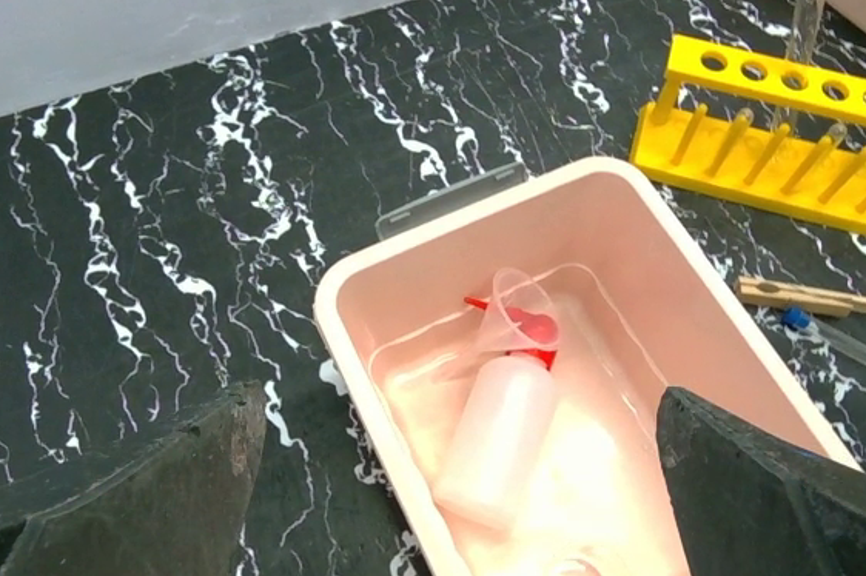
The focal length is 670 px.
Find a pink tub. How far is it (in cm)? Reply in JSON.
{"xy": [578, 227], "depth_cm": 45.0}
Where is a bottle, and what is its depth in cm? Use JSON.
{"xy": [483, 484], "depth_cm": 41.2}
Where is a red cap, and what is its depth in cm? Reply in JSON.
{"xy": [537, 325], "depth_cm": 47.0}
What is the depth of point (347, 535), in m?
0.451
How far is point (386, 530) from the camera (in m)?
0.453
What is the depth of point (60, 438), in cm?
47.0
